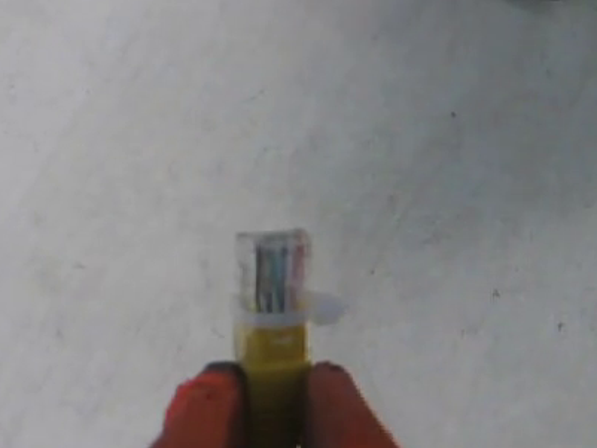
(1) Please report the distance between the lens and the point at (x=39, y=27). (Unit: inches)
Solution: 7.3 inches
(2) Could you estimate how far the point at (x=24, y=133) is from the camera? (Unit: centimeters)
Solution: 18.1 centimeters
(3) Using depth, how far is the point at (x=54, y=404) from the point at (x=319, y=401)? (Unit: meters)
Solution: 0.096 meters
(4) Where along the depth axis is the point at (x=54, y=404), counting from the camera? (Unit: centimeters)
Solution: 17.3 centimeters
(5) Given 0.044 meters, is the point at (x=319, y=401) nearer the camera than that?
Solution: No
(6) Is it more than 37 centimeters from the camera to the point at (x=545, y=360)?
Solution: No
